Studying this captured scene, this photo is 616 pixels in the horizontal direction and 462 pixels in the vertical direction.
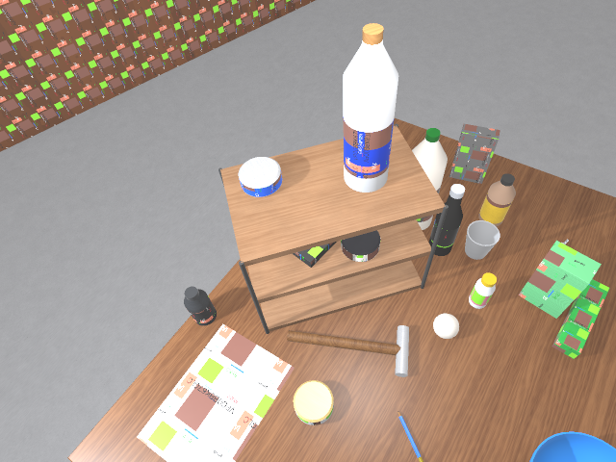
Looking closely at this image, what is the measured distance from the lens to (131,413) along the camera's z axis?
955 mm

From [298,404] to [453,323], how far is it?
381mm

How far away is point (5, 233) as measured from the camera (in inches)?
95.60

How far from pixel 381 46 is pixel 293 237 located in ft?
1.163

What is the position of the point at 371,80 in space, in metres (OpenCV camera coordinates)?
(0.095, -0.227, 0.657)

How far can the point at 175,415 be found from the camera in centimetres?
94.6

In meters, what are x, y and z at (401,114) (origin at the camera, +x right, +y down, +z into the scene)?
(0.596, -0.743, 2.761)

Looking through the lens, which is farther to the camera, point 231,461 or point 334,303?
point 334,303

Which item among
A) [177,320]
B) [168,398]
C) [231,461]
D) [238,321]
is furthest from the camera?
[177,320]

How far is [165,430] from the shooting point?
92.9 centimetres

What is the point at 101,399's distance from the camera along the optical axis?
1.853 meters

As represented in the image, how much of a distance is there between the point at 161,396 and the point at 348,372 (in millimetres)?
423

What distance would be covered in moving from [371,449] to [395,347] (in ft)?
0.703

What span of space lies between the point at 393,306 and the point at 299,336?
24.0 centimetres

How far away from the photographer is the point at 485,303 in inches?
40.08

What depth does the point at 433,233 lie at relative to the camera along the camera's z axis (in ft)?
3.555

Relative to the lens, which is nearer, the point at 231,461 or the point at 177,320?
the point at 231,461

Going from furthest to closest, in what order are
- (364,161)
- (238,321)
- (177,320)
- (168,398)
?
(177,320)
(238,321)
(168,398)
(364,161)

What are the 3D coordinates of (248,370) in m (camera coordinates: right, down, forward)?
(-0.135, 0.317, 0.992)

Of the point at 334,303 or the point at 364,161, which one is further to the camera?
the point at 334,303

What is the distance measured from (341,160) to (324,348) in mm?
434

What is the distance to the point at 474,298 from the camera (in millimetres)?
1018

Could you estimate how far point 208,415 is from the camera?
94.1cm
